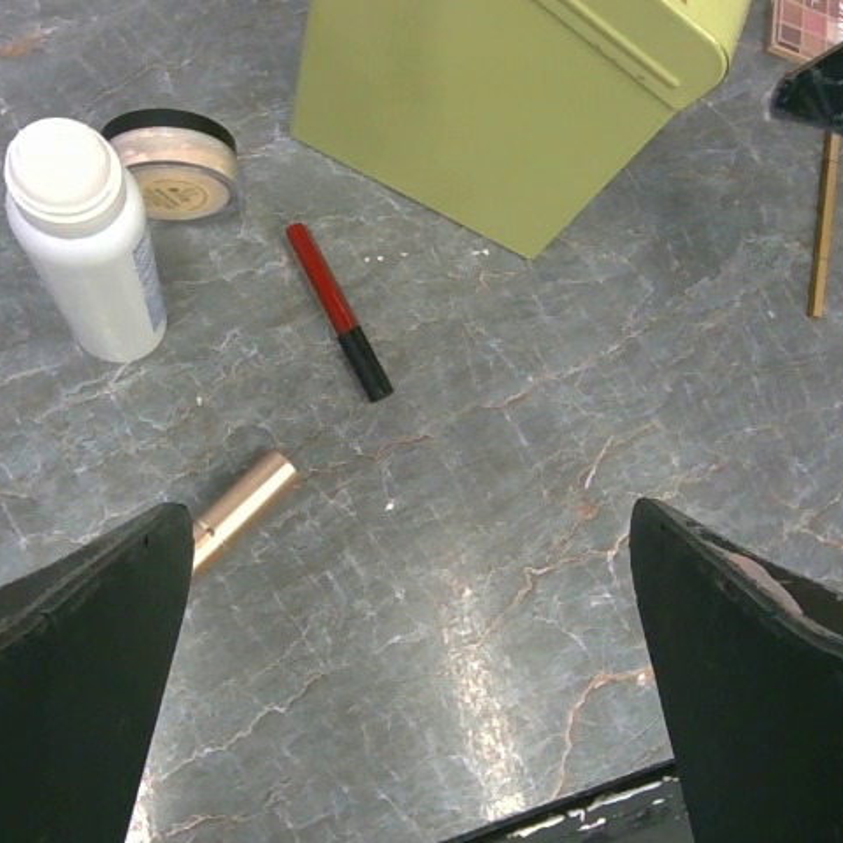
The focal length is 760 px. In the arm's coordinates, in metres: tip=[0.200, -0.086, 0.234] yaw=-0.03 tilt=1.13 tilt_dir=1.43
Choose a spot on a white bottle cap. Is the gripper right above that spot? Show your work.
White bottle cap: at (62, 167)
Where the gripper would land: (302, 568)
Gap right in the picture ≈ -0.088 m
Gap up in the picture ≈ 0.110 m
Picture right, in the arm's axes = (cos(yaw), sin(yaw)) = (cos(-0.03), sin(-0.03)) = (1.000, -0.030)
Picture up, in the arm's axes = (-sin(yaw), cos(yaw)) = (0.030, 1.000)
Move = gap right · picture right + gap up · picture up = -0.088 · (1.000, -0.030) + 0.110 · (0.030, 1.000) = (-0.085, 0.113) m
New position = tip + move = (0.200, -0.086) + (-0.085, 0.113) = (0.115, 0.027) m
Distance to move = √((-0.085)² + 0.113²) = 0.141 m
Lined up (within 0.02 m)? 0.141 ≥ 0.02, so no
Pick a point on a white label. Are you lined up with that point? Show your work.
White label: at (144, 259)
Where the gripper would land: (302, 568)
Gap right in the picture ≈ -0.070 m
Gap up in the picture ≈ 0.107 m
Picture right, in the arm's axes = (cos(yaw), sin(yaw)) = (cos(-0.03), sin(-0.03)) = (1.000, -0.030)
Picture up, in the arm's axes = (-sin(yaw), cos(yaw)) = (0.030, 1.000)
Move = gap right · picture right + gap up · picture up = -0.070 · (1.000, -0.030) + 0.107 · (0.030, 1.000) = (-0.067, 0.109) m
New position = tip + move = (0.200, -0.086) + (-0.067, 0.109) = (0.133, 0.023) m
Distance to move = √((-0.067)² + 0.109²) = 0.128 m
Lined up (within 0.02 m)? 0.128 ≥ 0.02, so no
